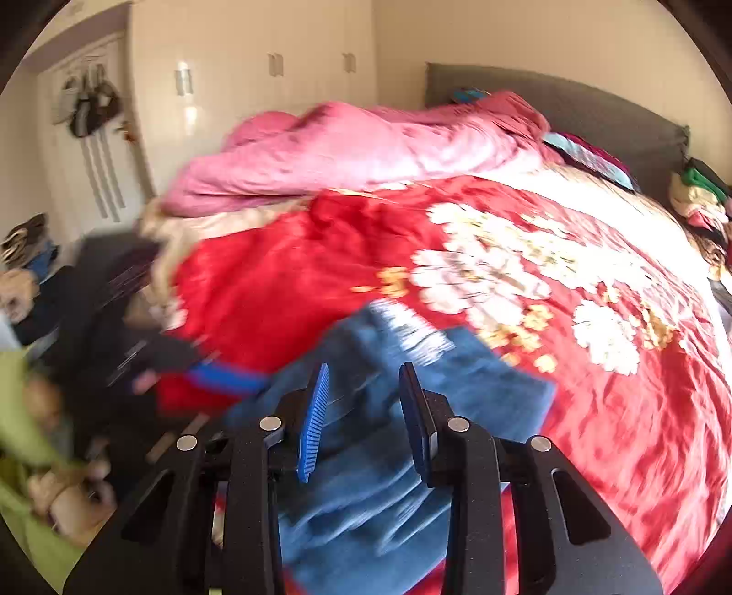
- quick check: pixel x=355, y=336 or pixel x=315, y=227 closer to cam?
- pixel x=355, y=336
- Which is farther out, pixel x=293, y=219 or pixel x=457, y=94?
- pixel x=457, y=94
- Please report the distance between the lens and pixel x=341, y=400.
- about 0.173 m
- Find the real distance, not the image one, between pixel x=293, y=219 and pixel x=341, y=400.
- about 0.378 m
- Given pixel x=255, y=305 and pixel x=325, y=473, return the one farther from the camera.
- pixel x=255, y=305
